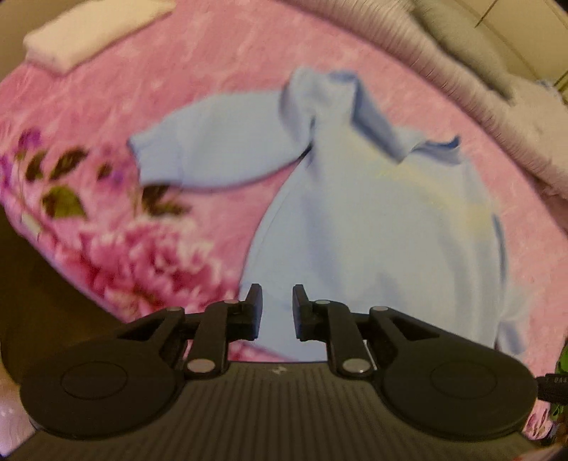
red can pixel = Not in the image.
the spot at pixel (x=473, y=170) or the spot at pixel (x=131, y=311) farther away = The spot at pixel (x=473, y=170).
